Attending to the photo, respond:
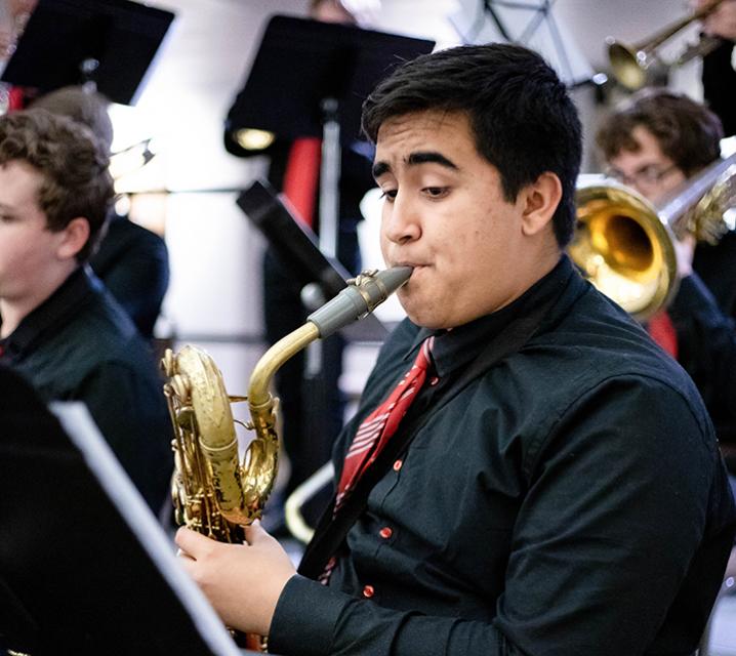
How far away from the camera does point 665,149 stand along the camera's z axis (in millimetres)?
2822

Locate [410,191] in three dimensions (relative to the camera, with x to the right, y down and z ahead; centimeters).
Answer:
(6, -19, 153)

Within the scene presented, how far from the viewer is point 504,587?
1406 mm

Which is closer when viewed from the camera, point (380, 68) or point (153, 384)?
point (153, 384)

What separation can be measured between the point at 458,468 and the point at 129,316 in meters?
1.85

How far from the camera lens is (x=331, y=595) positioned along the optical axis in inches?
55.8

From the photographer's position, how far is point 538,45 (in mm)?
3131

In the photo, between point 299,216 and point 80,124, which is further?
point 299,216

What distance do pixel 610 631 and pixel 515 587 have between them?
4.8 inches

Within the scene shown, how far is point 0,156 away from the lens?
225 centimetres

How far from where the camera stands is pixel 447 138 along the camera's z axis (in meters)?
1.51

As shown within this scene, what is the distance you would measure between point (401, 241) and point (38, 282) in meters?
1.03

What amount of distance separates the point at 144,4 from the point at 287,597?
235cm

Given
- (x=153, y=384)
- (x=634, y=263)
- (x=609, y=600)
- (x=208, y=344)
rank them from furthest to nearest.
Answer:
1. (x=208, y=344)
2. (x=634, y=263)
3. (x=153, y=384)
4. (x=609, y=600)

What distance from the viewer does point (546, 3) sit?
10.4 ft

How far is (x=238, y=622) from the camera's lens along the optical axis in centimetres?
146

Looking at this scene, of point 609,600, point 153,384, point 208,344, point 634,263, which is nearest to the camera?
point 609,600

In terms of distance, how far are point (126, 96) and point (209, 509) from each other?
206cm

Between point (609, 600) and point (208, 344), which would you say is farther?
point (208, 344)

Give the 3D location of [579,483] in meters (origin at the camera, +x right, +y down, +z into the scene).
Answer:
(0.26, 0.19, 1.32)

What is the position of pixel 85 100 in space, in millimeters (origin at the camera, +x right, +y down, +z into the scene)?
(-732, -588, 2832)

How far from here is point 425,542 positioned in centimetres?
144

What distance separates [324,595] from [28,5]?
105 inches
